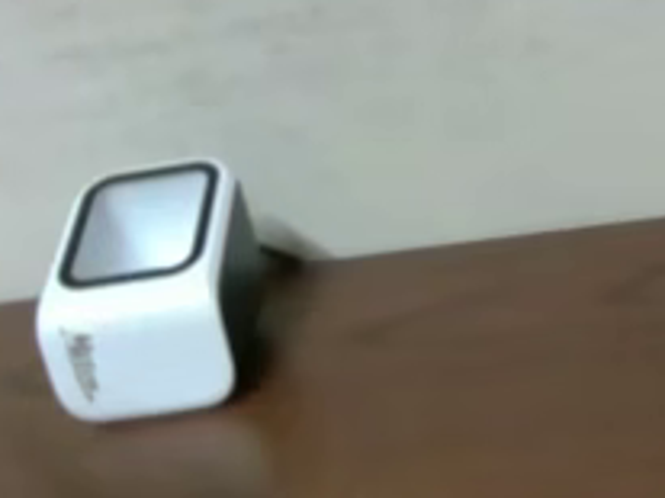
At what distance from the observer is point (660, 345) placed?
0.444m

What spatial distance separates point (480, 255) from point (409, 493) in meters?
0.212

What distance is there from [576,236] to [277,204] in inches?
6.73

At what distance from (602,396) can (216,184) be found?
0.218 metres

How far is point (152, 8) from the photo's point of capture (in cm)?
59.0

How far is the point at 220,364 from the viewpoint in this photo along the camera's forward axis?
1.583ft

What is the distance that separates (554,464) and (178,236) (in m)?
0.216

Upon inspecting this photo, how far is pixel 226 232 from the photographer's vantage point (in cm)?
50.9

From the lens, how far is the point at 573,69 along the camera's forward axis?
545mm

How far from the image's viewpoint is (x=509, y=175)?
577 mm

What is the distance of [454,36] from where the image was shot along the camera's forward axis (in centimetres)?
55.5

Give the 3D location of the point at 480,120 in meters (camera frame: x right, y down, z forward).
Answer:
(0.081, -0.069, 0.569)

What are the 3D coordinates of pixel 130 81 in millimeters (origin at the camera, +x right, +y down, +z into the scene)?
(-103, -87, 609)

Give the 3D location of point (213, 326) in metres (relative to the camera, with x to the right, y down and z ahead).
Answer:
(-0.049, 0.035, 0.475)

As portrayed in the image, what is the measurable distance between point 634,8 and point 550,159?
0.299ft

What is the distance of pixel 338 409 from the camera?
0.466 m

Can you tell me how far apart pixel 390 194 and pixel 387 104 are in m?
0.051

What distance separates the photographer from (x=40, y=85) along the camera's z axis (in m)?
0.624
